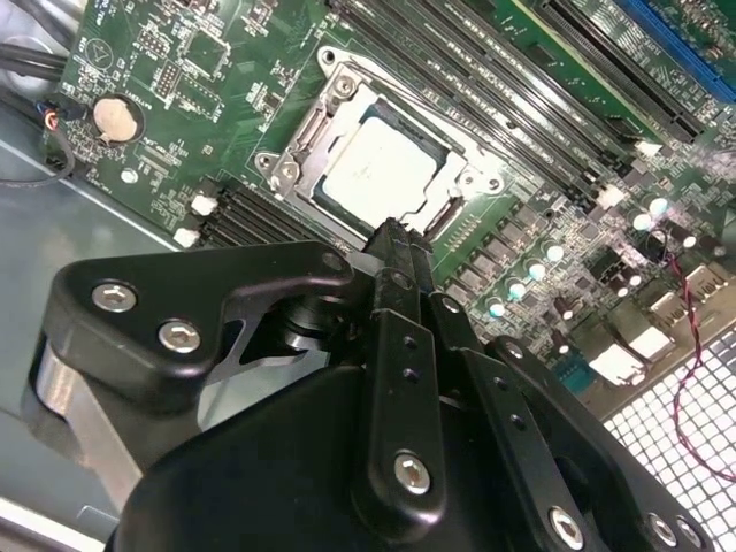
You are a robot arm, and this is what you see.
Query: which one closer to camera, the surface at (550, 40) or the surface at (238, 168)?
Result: the surface at (550, 40)
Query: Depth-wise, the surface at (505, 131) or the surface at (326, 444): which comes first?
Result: the surface at (326, 444)
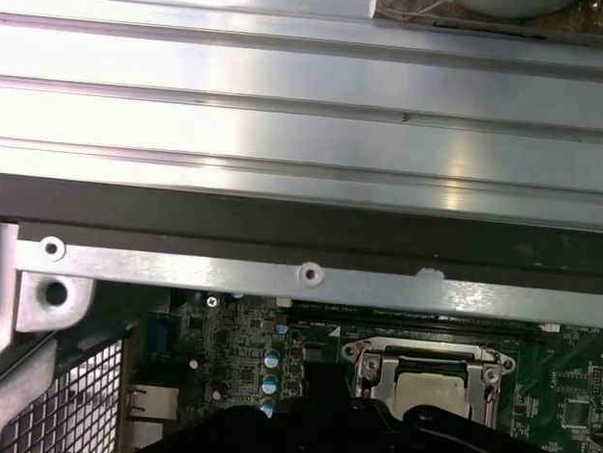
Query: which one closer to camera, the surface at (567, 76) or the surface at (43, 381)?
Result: the surface at (43, 381)
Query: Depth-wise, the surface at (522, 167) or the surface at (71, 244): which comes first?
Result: the surface at (71, 244)
